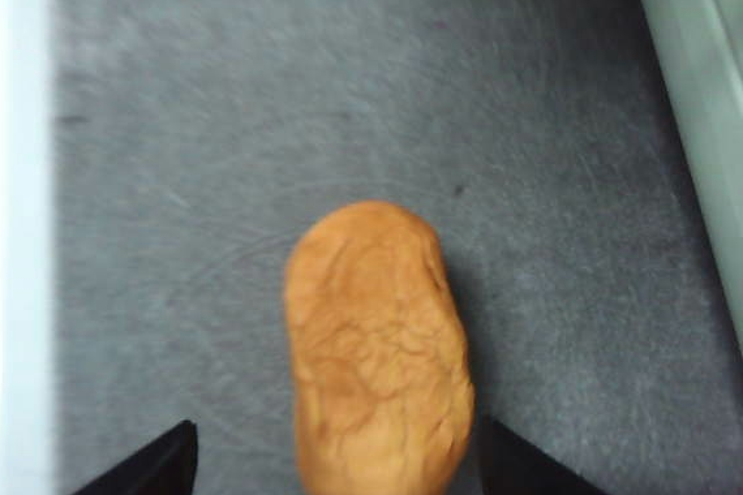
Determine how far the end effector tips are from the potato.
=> About 0.03 m
